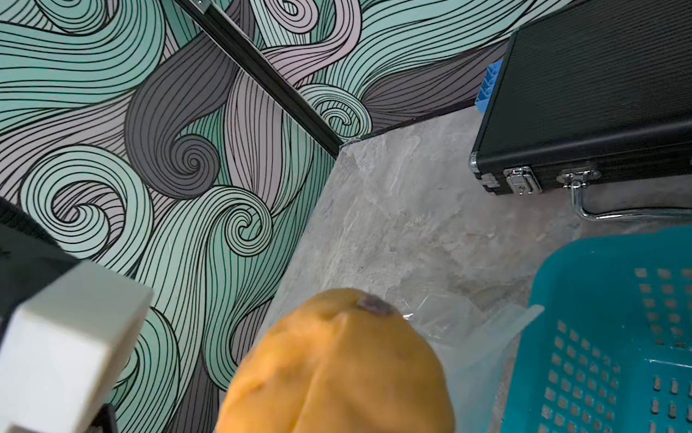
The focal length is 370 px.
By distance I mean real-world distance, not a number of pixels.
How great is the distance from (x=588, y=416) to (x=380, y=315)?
0.27m

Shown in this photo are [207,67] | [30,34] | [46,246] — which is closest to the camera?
[46,246]

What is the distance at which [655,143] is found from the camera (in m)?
0.33

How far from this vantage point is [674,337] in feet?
0.88

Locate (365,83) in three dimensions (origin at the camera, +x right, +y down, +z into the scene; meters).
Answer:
(0.032, -0.217, 0.690)

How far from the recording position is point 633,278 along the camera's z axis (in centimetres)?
25.4

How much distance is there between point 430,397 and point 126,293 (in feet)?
0.25

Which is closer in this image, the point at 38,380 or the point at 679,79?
the point at 38,380

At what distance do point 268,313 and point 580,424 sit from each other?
1.655 feet

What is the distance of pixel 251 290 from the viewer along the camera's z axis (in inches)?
28.69

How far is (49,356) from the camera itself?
0.226ft

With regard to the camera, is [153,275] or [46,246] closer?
[46,246]

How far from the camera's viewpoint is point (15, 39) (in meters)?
0.51

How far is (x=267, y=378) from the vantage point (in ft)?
0.23

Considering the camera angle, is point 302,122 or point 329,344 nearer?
point 329,344

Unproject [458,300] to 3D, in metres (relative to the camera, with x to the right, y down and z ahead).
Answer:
(0.124, 0.089, 0.415)

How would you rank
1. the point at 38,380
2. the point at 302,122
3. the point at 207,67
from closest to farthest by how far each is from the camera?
the point at 38,380 < the point at 207,67 < the point at 302,122

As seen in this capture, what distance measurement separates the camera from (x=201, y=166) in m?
0.68

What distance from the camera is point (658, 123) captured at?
32.0cm

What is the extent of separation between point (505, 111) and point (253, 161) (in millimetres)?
483

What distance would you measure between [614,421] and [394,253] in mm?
297

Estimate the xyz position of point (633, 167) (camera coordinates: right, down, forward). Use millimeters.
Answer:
(252, -38, 351)

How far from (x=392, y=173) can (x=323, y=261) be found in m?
0.18
